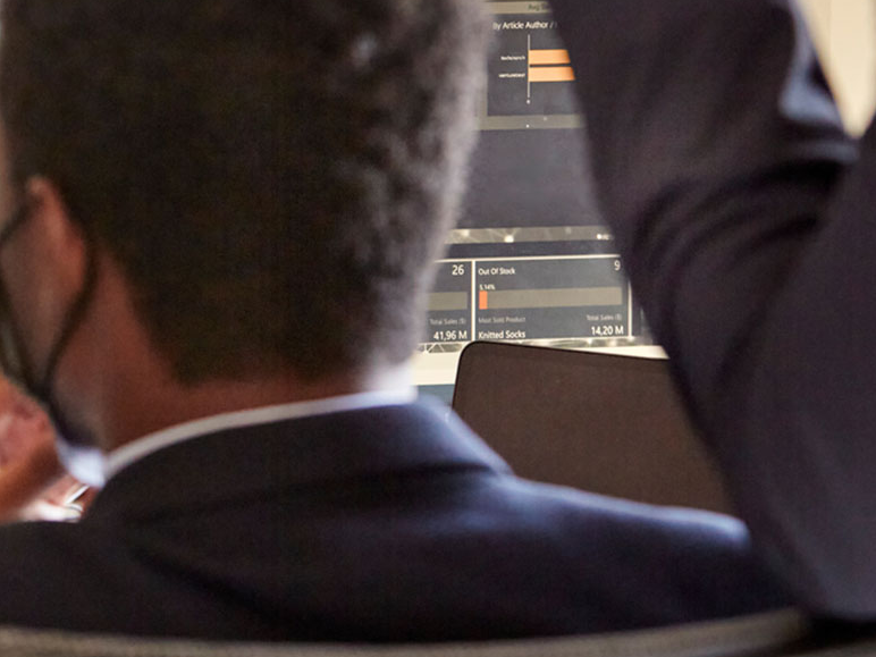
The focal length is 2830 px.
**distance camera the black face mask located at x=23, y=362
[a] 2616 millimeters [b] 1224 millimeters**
[b] 1224 millimeters

